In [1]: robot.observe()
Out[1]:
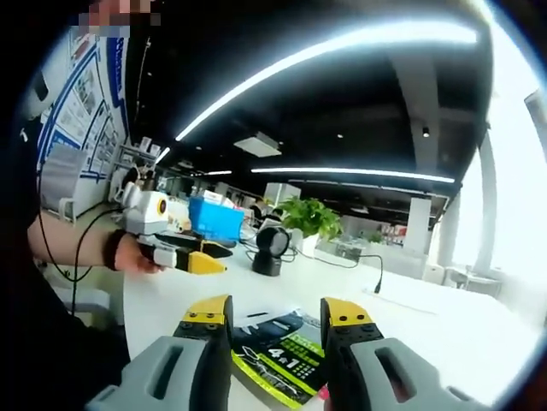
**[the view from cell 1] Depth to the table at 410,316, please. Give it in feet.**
Close to 1.0ft.

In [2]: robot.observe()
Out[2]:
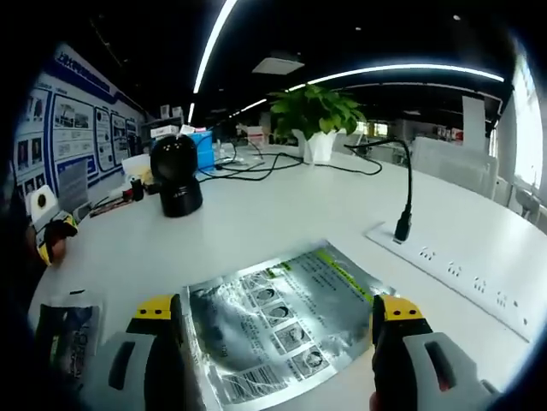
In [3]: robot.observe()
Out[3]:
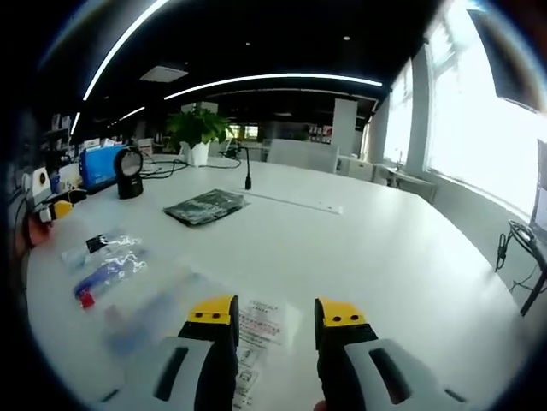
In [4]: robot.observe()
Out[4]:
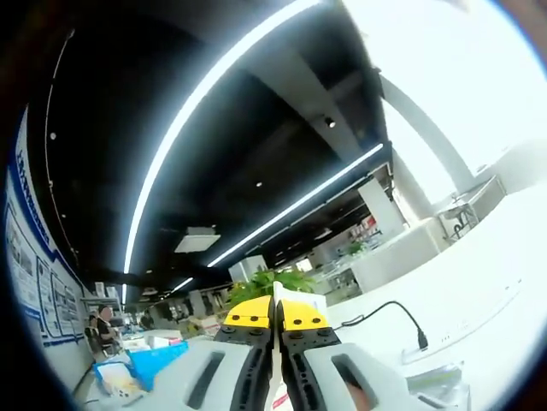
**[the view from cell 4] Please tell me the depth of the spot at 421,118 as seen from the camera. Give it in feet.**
Roughly 5.1ft.

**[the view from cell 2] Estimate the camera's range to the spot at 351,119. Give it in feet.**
I'd estimate 1.8ft.

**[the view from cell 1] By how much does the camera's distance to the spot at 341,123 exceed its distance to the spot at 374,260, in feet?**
Just about 5.6ft.

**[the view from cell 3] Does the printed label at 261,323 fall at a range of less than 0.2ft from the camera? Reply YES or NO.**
NO

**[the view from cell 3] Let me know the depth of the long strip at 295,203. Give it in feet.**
Estimated at 1.4ft.

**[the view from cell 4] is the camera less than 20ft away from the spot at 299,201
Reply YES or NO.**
YES

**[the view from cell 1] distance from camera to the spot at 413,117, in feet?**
It's about 6.1ft away.

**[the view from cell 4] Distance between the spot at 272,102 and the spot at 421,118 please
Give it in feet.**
Estimated: 6.3ft.

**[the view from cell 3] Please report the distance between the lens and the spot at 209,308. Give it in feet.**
Somewhere near 0.3ft.

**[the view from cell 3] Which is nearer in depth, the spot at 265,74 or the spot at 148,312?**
The nearer one is the spot at 148,312.

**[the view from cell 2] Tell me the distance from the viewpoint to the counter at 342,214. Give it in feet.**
0.9ft, roughly.

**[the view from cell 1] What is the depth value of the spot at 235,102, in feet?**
It's about 9.6ft away.

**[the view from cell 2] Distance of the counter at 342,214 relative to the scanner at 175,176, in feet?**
About 0.9ft.

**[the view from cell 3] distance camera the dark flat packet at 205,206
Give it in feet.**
The dark flat packet at 205,206 sits about 1.1ft away.

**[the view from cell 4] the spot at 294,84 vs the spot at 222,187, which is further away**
The spot at 222,187, I'd say.

